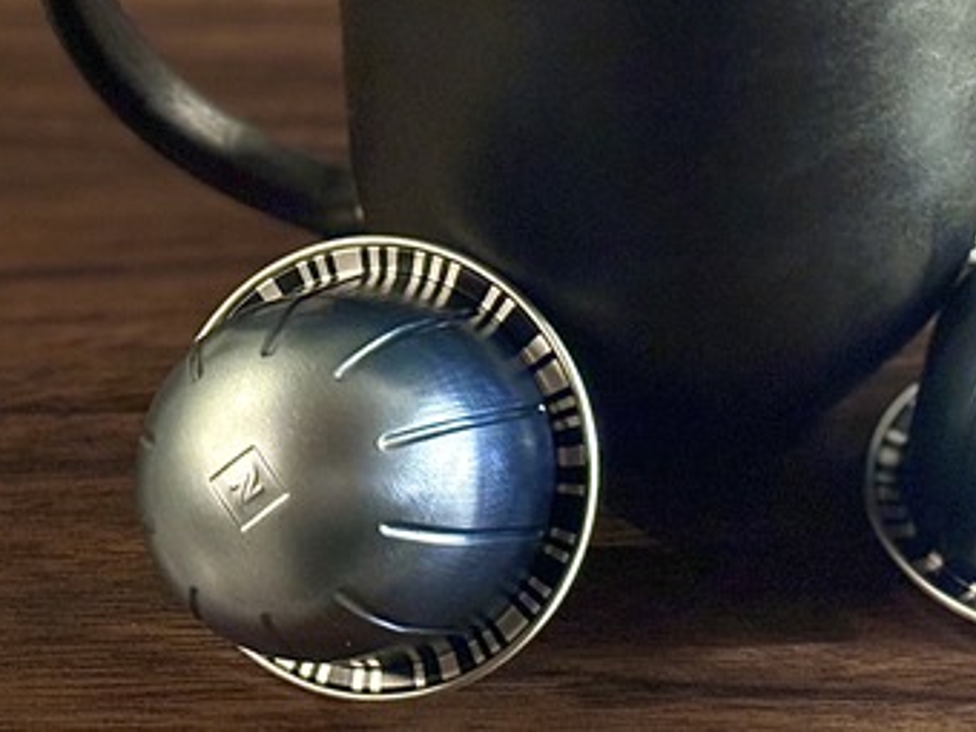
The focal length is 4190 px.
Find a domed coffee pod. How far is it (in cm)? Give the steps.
Location: (371, 469)
Endpoints: (291, 676), (457, 256)
Size in pixels = sqrt((457 - 291)**2 + (676 - 256)**2) = 452 px
Actual size ~ 5.7 cm
Depth = focal length * actual size / size in pixels = 4190 * 5.7 / 452 = 52.8 cm
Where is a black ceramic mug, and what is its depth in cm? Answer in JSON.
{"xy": [624, 44], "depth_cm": 51.5}
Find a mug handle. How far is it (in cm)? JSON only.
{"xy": [116, 33], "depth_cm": 57.7}
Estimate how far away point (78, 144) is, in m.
0.65
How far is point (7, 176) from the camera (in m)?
0.64
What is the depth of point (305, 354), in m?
0.53
